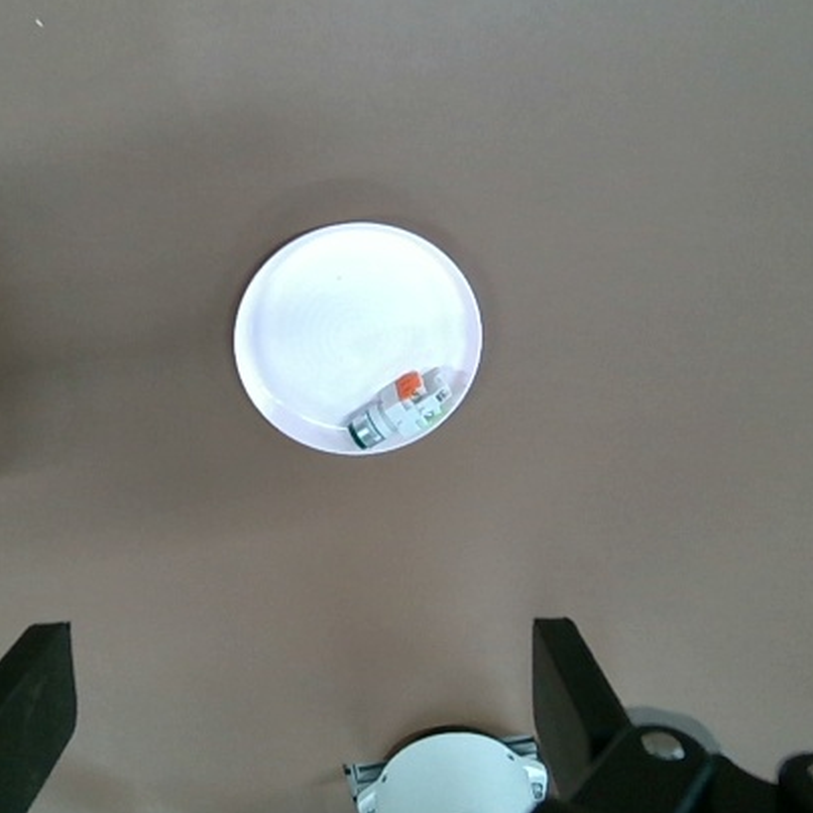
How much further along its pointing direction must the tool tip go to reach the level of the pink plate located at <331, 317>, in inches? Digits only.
17.1
